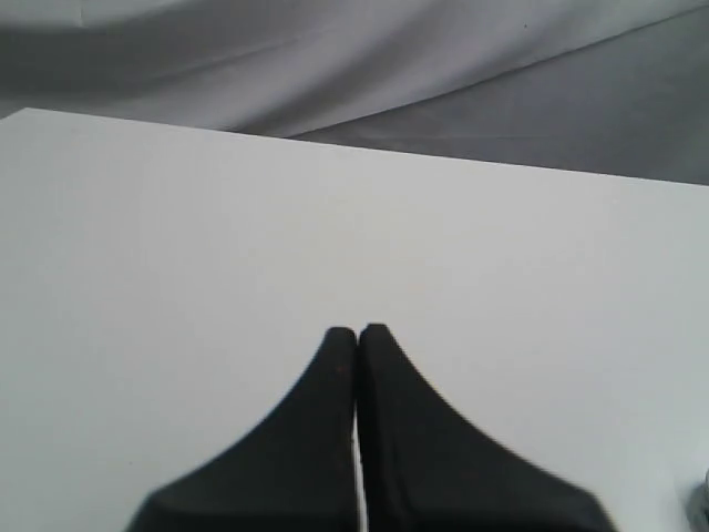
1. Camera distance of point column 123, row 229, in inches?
19.8 inches
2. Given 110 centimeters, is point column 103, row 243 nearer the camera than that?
yes
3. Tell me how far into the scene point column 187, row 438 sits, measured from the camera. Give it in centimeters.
31.8 centimeters
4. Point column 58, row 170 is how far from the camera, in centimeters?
59.6 centimeters
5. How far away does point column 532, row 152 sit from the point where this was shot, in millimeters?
1205 millimeters
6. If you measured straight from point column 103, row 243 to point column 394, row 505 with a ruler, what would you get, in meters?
0.481 meters
